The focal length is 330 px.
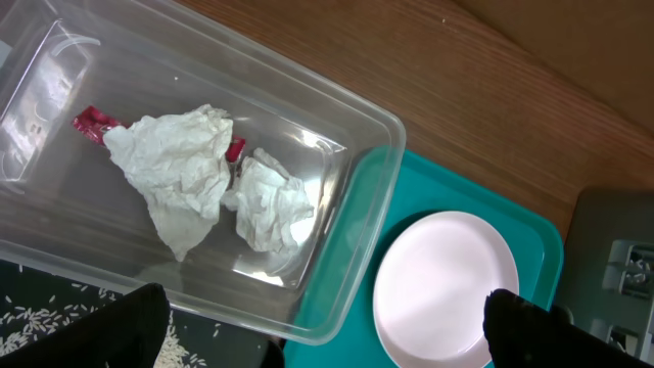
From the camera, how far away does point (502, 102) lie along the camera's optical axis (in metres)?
0.426

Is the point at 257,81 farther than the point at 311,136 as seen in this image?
No

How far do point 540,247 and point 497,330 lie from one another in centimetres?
41.4

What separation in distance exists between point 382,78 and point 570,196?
1.025 ft

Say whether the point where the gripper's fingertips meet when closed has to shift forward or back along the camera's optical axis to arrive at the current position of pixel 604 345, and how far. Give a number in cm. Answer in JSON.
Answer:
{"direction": "back", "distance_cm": 3.2}

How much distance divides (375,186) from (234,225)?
14.4 centimetres

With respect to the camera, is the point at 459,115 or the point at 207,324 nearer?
the point at 207,324

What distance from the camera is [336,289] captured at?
26.9 centimetres

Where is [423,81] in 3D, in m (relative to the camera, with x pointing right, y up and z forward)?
(0.115, 0.123, 0.395)

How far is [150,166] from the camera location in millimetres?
271

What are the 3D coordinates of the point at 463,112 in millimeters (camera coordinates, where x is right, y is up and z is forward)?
(168, 88, 409)

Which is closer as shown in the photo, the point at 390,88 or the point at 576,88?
the point at 390,88

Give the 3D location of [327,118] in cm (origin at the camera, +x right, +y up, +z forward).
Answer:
(0.0, 6.7, 33.7)

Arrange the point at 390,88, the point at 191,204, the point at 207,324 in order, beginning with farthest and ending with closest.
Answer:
1. the point at 390,88
2. the point at 207,324
3. the point at 191,204

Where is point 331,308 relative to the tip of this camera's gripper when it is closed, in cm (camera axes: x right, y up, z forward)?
(0.4, -6.3, 16.2)

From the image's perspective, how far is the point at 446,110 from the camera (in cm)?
40.2

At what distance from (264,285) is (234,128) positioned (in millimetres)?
158

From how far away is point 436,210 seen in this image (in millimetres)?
390

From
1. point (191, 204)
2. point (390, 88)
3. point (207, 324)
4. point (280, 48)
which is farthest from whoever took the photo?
point (390, 88)

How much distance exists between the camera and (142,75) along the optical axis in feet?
0.999

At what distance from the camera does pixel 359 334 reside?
356 millimetres

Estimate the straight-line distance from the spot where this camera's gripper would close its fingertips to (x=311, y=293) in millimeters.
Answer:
250

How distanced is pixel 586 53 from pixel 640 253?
0.792ft

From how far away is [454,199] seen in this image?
39.7 centimetres

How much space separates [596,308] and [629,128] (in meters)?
0.285

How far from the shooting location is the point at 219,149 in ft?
0.932

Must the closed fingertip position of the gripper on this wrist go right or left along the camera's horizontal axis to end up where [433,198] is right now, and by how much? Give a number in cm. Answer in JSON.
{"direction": "right", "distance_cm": 12.6}
